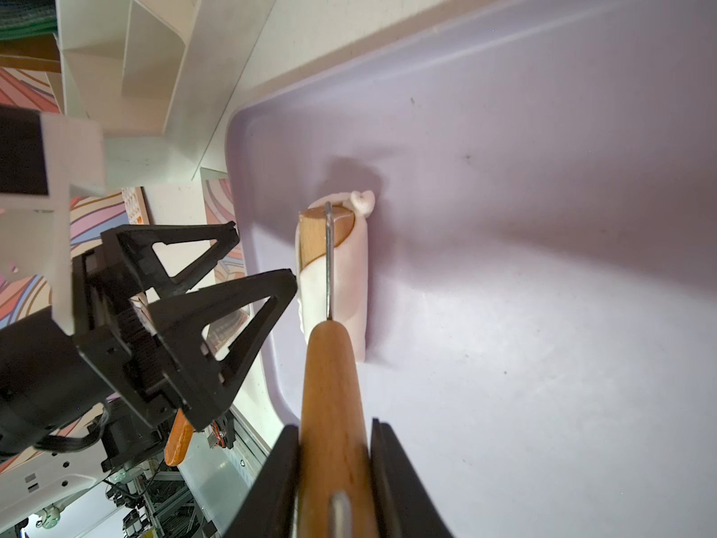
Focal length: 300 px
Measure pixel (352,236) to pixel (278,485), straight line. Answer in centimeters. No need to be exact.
11
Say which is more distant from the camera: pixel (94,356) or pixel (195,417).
pixel (195,417)
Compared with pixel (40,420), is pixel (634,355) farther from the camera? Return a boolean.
false
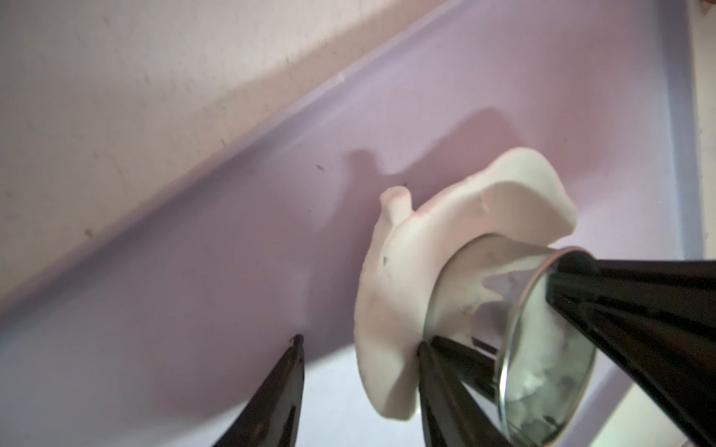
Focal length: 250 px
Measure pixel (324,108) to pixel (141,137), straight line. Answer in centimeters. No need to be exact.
5
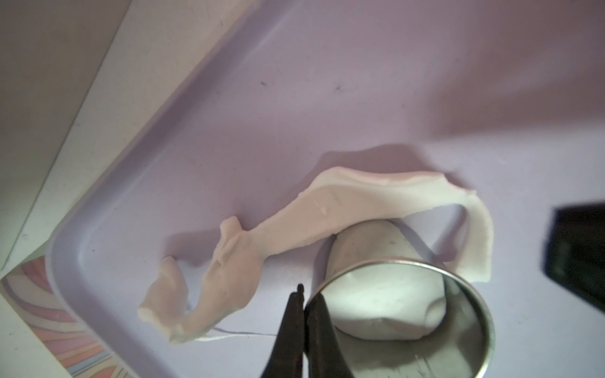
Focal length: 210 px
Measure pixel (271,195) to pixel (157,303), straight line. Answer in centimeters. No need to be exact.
8
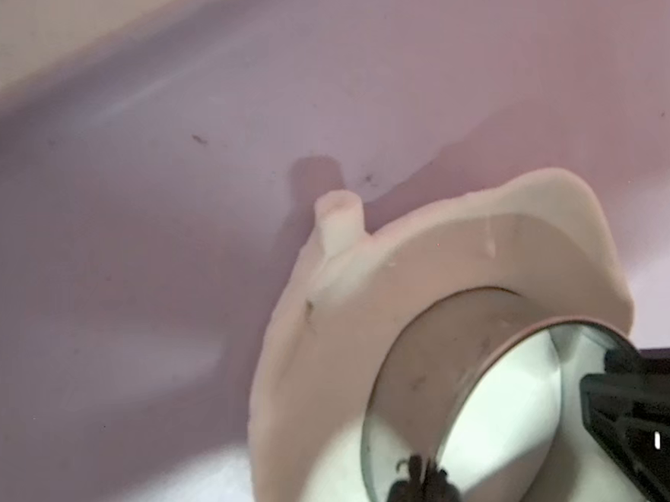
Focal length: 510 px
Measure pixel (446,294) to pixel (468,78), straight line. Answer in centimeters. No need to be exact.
5
